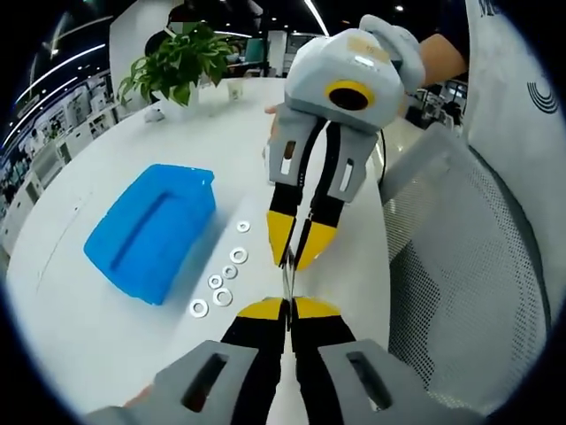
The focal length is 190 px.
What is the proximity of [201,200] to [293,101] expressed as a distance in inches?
5.82

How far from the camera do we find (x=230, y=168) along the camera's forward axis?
1.006ft

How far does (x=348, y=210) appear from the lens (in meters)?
0.255

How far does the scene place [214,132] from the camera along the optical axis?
1.371ft

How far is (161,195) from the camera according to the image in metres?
0.243

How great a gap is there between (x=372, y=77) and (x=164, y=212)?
277 mm

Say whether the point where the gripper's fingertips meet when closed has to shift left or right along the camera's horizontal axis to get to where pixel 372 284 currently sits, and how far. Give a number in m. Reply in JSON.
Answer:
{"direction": "right", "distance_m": 0.092}

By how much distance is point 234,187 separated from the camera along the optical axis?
0.274 metres

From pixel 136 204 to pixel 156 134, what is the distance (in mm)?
379

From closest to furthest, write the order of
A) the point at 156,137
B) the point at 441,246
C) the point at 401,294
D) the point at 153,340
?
the point at 153,340, the point at 441,246, the point at 401,294, the point at 156,137

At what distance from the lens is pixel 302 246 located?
0.148m

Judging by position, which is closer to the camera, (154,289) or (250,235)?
(154,289)

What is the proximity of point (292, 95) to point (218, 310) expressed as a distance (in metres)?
0.188

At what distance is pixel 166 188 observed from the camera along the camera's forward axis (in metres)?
0.246

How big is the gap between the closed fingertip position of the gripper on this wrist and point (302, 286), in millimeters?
64

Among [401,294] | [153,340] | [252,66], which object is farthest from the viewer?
[252,66]

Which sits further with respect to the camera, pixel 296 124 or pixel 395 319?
pixel 395 319

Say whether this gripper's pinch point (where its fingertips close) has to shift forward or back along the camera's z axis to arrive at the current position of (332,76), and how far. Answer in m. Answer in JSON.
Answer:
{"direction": "back", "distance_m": 0.043}

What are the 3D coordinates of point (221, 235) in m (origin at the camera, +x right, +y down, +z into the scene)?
(-0.077, 0.026, 0.213)

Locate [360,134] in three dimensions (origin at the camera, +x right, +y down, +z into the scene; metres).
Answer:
(0.059, -0.063, 0.130)

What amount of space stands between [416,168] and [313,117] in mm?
224

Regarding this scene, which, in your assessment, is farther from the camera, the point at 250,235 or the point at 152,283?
the point at 250,235

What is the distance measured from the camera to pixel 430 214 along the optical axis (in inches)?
7.88

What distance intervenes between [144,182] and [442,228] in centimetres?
40.7

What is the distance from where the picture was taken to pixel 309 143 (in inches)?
5.43

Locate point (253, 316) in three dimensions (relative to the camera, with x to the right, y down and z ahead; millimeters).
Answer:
(-17, 52, 83)

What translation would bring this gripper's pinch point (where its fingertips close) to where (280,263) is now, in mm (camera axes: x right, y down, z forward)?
(-8, -17, 34)
